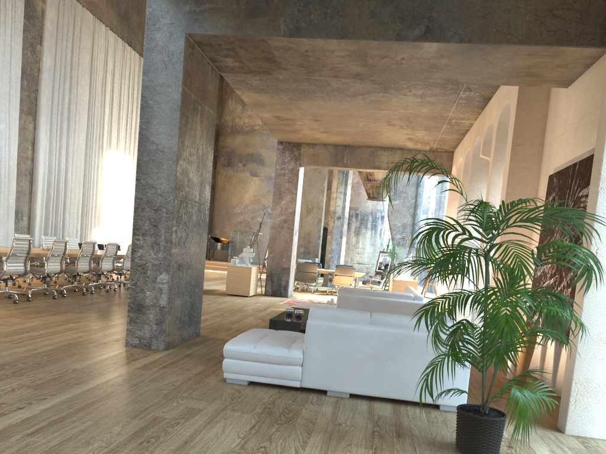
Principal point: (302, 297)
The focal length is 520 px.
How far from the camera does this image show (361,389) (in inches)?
169

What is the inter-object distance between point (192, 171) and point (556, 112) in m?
4.29

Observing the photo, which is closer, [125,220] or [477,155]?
[477,155]

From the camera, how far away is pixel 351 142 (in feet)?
40.2

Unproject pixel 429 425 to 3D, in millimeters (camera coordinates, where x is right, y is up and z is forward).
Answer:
(920, -938, 3787)

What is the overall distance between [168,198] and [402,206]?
14.5 metres

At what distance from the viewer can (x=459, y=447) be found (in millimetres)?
3285

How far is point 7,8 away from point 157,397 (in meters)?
15.0

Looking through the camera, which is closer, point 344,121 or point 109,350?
point 109,350

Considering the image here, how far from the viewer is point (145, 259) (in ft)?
18.0

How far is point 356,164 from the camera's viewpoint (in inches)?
498

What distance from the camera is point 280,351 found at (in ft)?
14.3

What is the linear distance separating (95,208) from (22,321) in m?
14.0

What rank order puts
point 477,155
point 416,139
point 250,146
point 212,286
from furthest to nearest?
point 250,146 → point 212,286 → point 416,139 → point 477,155

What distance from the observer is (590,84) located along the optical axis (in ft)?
16.8

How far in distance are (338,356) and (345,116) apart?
6957 mm

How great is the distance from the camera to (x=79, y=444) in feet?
9.48

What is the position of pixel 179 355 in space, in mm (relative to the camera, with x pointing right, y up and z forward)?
(-1274, -603, 5369)

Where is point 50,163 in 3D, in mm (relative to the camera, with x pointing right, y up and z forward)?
(-8015, 4254, 16515)

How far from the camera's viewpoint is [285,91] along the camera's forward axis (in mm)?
8809

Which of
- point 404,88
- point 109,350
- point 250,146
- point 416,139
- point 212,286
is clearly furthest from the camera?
point 250,146

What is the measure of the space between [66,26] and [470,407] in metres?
18.4

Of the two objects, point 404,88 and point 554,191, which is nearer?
point 554,191
